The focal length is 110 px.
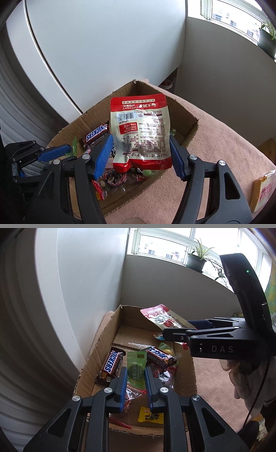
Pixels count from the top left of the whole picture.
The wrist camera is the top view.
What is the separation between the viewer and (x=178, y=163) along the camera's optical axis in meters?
0.074

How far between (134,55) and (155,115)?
0.748 ft

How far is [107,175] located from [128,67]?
27.1 cm

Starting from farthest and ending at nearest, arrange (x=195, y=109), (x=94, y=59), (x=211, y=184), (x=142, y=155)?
(x=195, y=109)
(x=94, y=59)
(x=142, y=155)
(x=211, y=184)

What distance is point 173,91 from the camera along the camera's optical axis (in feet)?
2.692

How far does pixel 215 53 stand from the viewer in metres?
0.406

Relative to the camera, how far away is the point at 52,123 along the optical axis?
286 millimetres

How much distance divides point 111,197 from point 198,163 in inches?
6.79

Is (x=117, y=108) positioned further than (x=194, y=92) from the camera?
No

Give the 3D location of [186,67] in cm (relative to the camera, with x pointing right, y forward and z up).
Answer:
(31.5, 61.4, 26.9)

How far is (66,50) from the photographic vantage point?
0.136 meters

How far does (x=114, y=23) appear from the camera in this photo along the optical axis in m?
0.176

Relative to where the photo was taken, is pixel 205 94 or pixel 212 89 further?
pixel 205 94

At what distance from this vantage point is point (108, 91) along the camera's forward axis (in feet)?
0.904

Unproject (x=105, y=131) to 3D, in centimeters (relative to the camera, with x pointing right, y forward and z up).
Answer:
(-6.8, 20.8, -4.6)

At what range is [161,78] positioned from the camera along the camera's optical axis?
489mm

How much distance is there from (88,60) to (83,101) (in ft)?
0.305
